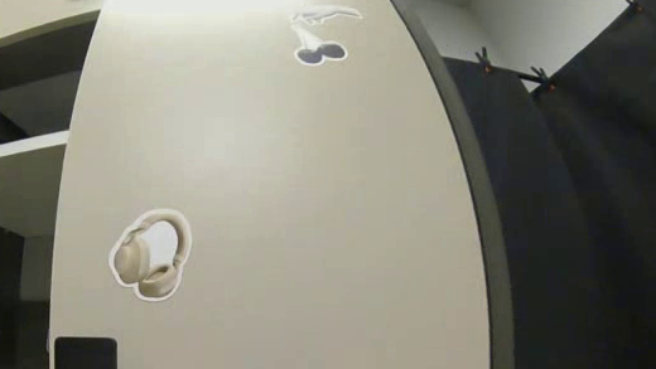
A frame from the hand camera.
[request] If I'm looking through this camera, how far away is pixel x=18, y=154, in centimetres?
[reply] 27.0 centimetres
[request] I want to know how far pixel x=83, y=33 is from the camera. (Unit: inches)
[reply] 13.4 inches
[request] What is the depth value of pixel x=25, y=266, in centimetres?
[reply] 46.0 centimetres
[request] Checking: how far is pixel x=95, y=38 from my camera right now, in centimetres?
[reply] 28.0 centimetres
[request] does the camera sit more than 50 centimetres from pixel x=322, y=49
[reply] no
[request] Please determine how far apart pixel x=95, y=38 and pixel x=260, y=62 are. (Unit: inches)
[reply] 5.7 inches
